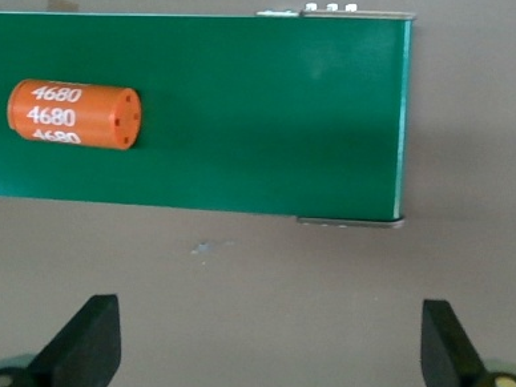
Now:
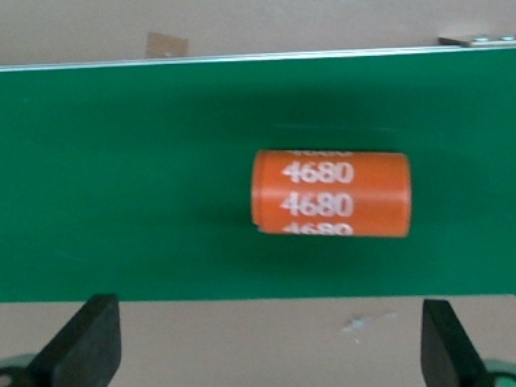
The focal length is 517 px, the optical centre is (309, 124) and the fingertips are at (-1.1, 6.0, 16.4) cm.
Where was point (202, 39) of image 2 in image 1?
[88, 4]
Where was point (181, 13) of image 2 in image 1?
out of view
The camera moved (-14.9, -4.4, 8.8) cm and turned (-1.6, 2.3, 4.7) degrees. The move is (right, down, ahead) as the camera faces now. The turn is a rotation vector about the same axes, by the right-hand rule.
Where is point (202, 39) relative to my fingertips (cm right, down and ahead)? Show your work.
In image 1: (88, 4)
Lens distortion: small
Corrected for the turn = (88, 4) rotated by (1.6, -2.3, -4.7) degrees = (51, 6)
Disparity in x = 51 - 202 = -151 px
Pixels from centre = 51 - 309 = -258 px
Depth = (focal length * move right - pixels from centre * move ahead) / disparity = (517 * (-14.9) - (-258) * 8.8) / (-151) = (-7703.3 - (-2270.4)) / (-151) = -5432.9 / (-151) = 36.0 cm
Right of the camera = (x - centre x) * depth / focal length = (202 - 309) * 36.0 / 517 = -7.5 cm
Down from the camera = (y - centre y) * depth / focal length = (39 - 124) * 36.0 / 517 = -5.9 cm
From the fingertips = (right, down, depth) - fingertips = (-7.5, -5.9, 36.0) - (-1.1, 6.0, 16.4) = (-6.4, -11.9, 19.6) cm
If I closed now, would that point be between the fingertips? no
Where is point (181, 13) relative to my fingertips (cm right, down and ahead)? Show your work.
In image 1: out of view, so can't triangulate
Depth by eye ~ 35.2 cm
Right of the camera = (x - centre x) * depth / focal length = (181 - 309) * 35.2 / 517 = -8.7 cm
Down from the camera = (y - centre y) * depth / focal length = (13 - 124) * 35.2 / 517 = -7.6 cm
From the fingertips = (right, down, depth) - fingertips = (-8.7, -7.6, 35.2) - (-1.1, 6.0, 16.4) = (-7.6, -13.6, 18.8) cm
If I closed now, would that point be between the fingertips? no
